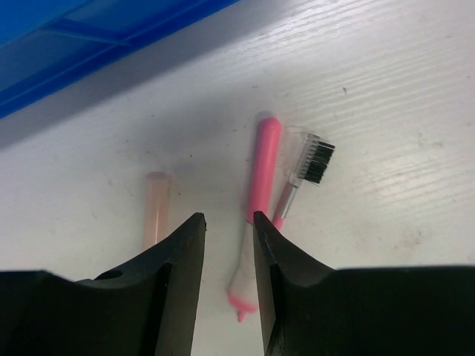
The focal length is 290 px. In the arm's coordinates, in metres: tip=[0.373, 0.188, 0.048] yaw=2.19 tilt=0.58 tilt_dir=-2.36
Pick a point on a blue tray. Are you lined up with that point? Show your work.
Blue tray: at (55, 41)
Spot straight below the gripper: (234, 202)
Offset right in the image ≈ -0.045 m
Offset up in the image ≈ 0.078 m
Image right, in the arm's axes = (cos(yaw), sin(yaw)) = (cos(2.19), sin(2.19)) = (-0.580, 0.814)
Image up, in the arm's axes = (-sin(yaw), cos(yaw)) = (-0.814, -0.580)
Move = offset right · image right + offset up · image up = -0.045 · (-0.580, 0.814) + 0.078 · (-0.814, -0.580) = (-0.037, -0.082) m
Goal = tip + move = (0.373, 0.188) + (-0.037, -0.082) = (0.336, 0.106) m
Length of the move = √((-0.037)² + (-0.082)²) = 0.090 m
Lined up (within 0.02 m)? 0.090 ≥ 0.02, so no
